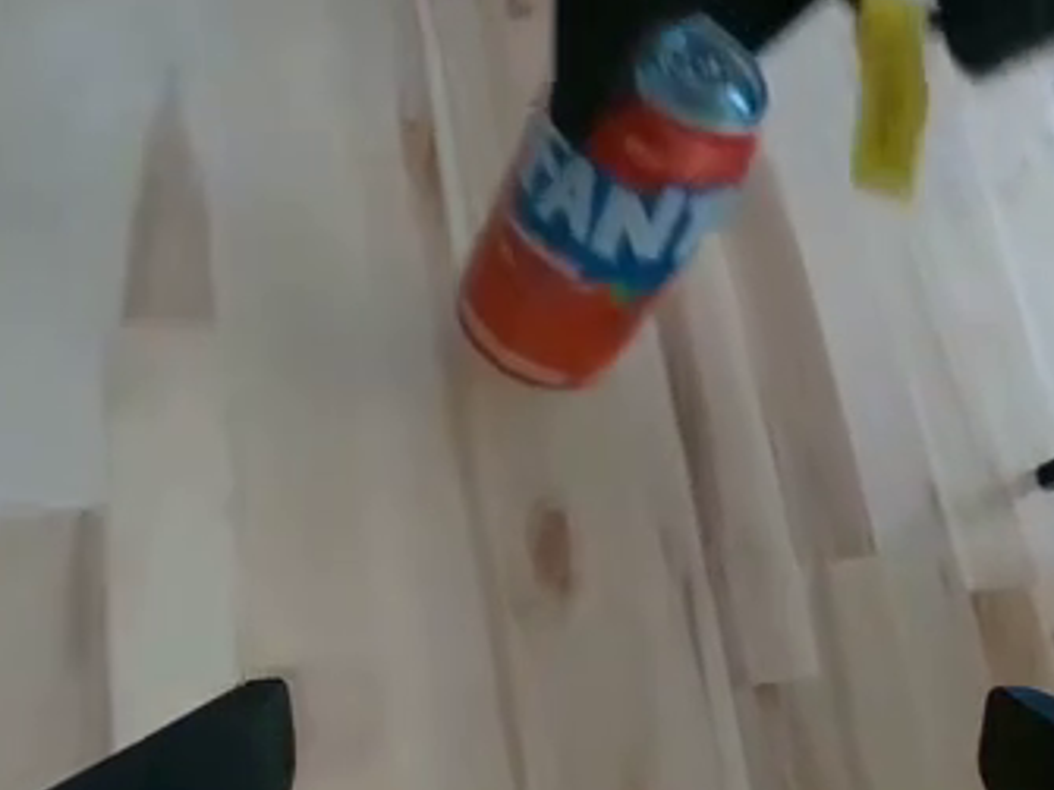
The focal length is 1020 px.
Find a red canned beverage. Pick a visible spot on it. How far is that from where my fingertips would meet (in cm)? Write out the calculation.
Where the fingertips would meet: pixel (666, 723), depth ~ 10.9 cm
Red canned beverage: pixel (605, 212), depth ~ 30.3 cm
Forward = object depth - fingertip depth = 30.3 - 10.9 = 19.4 cm
Right of the fingertips ~ 0.1 cm
Down from the fingertips ~ -11.9 cm
Total distance = sqrt(forward**2 + right**2 + down**2) = sqrt(19.4**2 + 0.1**2 + (-11.9)**2) = 22.8 cm
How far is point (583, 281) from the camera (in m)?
0.328
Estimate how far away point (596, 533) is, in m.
0.400
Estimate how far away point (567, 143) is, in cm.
29.2
